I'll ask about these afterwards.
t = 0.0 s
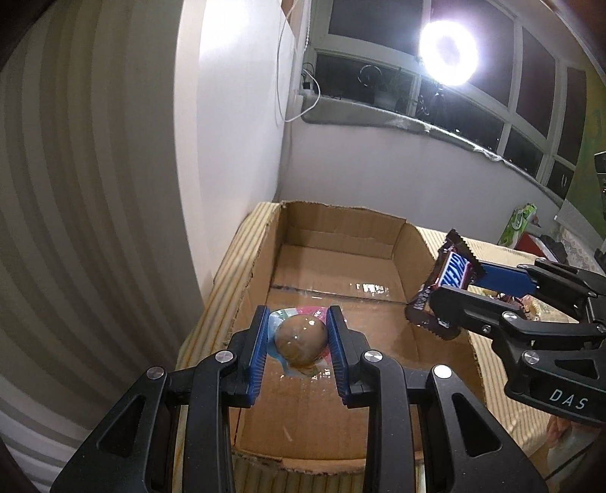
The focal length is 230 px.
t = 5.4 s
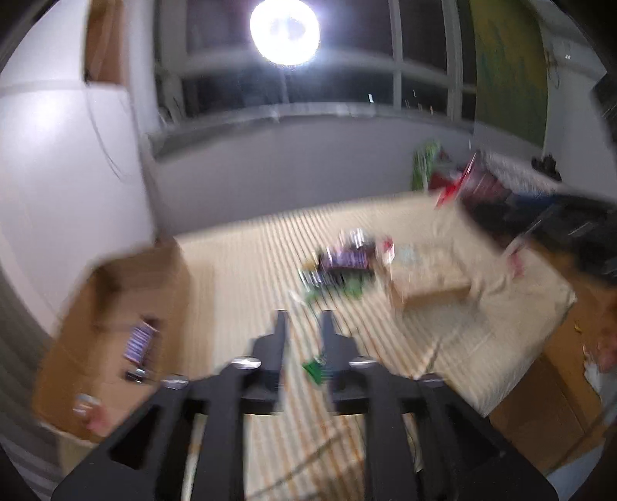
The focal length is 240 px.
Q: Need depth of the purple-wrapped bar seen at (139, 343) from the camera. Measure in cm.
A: 19.9 cm.
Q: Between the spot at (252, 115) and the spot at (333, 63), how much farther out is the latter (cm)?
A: 52.9 cm.
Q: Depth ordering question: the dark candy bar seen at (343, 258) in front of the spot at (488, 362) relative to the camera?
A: Nope.
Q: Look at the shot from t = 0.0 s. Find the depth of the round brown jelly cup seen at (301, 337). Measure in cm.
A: 10.4 cm.
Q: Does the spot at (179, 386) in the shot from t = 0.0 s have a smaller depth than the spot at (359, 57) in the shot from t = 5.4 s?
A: Yep.
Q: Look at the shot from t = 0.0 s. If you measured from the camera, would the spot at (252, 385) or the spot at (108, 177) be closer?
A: The spot at (252, 385).
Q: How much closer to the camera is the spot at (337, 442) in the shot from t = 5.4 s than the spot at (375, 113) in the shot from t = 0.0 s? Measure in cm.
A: 47.3 cm.
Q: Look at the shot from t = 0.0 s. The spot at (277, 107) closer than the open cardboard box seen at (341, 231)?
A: Nope.
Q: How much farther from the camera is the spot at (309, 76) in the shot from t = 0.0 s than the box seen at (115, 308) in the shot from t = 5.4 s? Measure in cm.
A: 83.3 cm.
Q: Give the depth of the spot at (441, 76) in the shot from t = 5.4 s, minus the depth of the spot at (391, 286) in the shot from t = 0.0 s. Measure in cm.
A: 109.1 cm.
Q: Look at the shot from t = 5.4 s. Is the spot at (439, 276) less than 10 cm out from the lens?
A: Nope.
